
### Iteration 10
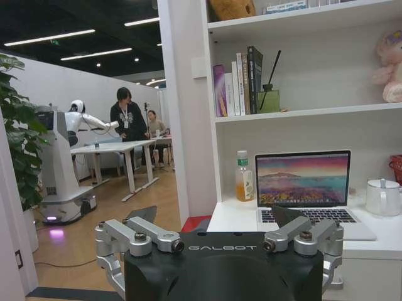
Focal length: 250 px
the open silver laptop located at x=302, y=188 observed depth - 844 mm

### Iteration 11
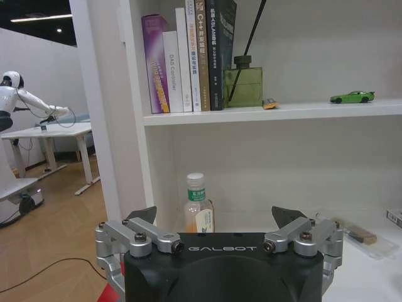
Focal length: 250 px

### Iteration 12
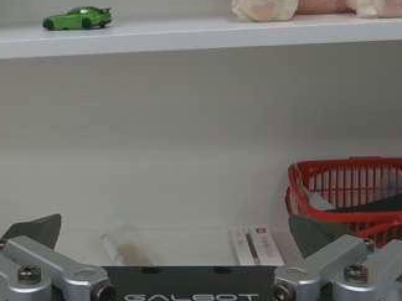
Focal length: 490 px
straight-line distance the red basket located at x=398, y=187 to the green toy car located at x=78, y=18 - 536 mm
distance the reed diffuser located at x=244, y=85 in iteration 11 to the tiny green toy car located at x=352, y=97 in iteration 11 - 229 mm
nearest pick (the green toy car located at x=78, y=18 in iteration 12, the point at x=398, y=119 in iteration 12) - The green toy car located at x=78, y=18 in iteration 12
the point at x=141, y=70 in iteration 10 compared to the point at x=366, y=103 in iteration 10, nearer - The point at x=366, y=103 in iteration 10
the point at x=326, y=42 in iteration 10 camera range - 1045 mm
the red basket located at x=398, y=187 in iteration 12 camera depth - 772 mm
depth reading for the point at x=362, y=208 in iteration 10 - 837 mm
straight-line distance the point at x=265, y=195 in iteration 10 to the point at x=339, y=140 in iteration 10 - 499 mm
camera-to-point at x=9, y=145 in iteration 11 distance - 3328 mm
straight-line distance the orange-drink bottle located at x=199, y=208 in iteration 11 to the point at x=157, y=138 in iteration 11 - 197 mm
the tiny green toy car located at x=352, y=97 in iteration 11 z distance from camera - 521 mm
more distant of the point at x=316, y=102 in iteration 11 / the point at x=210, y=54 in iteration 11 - The point at x=316, y=102 in iteration 11
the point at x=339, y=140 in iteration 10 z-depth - 1106 mm
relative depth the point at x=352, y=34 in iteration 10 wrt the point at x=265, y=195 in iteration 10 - 143 mm
